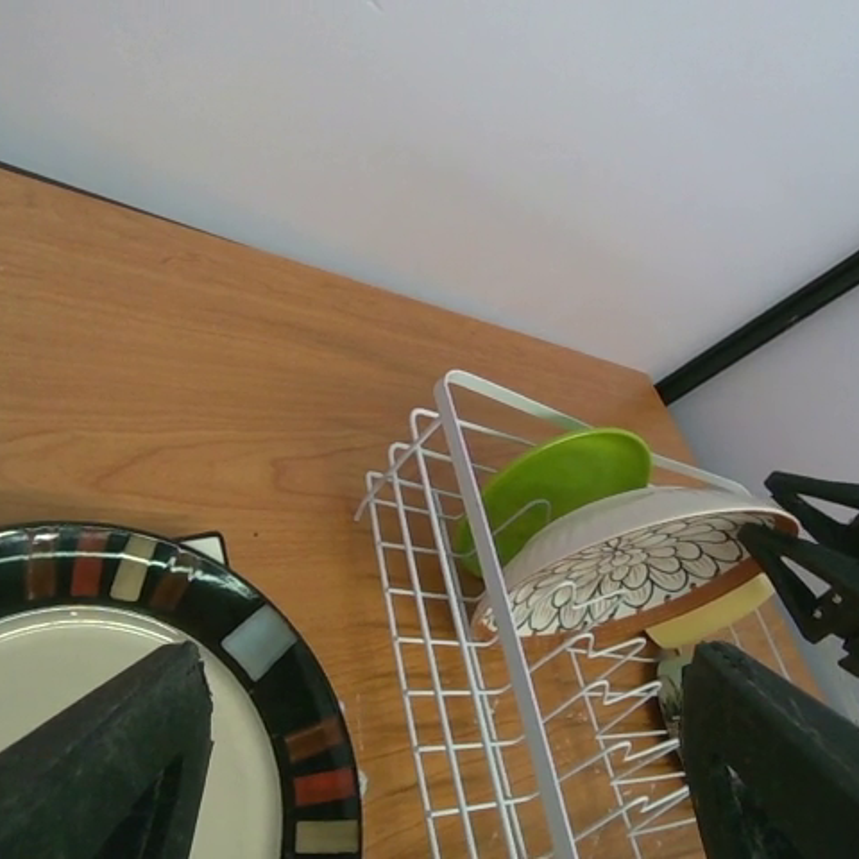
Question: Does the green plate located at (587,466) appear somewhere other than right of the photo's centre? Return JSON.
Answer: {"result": "no"}

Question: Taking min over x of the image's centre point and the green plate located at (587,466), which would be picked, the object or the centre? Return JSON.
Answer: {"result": "the centre"}

